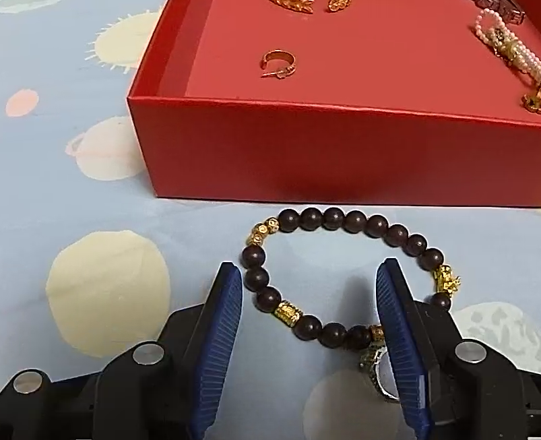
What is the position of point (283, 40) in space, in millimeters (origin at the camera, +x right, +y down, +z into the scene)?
(6, -96, 210)

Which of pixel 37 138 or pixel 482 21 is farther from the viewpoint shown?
pixel 482 21

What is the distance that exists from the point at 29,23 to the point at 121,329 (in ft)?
0.702

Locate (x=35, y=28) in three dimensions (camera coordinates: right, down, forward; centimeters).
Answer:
(-15.3, -11.5, 21.5)

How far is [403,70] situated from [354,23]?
4.8 centimetres

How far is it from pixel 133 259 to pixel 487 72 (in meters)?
0.209

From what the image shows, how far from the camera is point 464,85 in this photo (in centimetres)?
19.9

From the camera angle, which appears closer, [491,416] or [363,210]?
[491,416]

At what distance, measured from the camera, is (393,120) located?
0.116 metres

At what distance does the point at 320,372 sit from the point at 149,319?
5.6cm

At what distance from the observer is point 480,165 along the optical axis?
13.3 centimetres

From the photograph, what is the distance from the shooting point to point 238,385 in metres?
0.121

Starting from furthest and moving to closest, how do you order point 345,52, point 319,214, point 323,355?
1. point 345,52
2. point 319,214
3. point 323,355

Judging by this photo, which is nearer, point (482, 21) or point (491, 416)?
point (491, 416)

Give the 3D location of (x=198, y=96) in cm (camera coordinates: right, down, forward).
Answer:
(-3.4, -5.6, 18.4)

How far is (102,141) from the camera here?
0.168m

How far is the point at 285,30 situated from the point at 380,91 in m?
0.067

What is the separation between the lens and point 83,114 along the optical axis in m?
0.175

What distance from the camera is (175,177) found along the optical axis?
143 mm

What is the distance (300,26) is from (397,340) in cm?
18.6

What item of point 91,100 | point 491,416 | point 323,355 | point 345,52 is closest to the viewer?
point 491,416

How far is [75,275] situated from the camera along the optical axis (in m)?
0.136

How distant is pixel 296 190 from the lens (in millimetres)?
148
